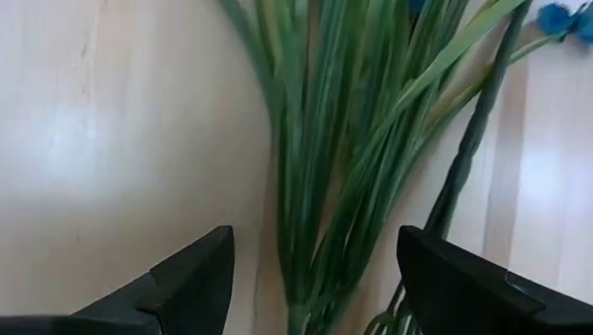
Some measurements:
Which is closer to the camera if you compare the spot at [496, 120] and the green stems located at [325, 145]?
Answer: the green stems located at [325, 145]
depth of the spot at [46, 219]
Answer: 9.6 centimetres
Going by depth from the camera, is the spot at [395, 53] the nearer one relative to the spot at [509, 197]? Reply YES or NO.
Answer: YES
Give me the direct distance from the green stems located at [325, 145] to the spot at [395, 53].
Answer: 3.8 centimetres
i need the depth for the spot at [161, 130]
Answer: 10.5 centimetres
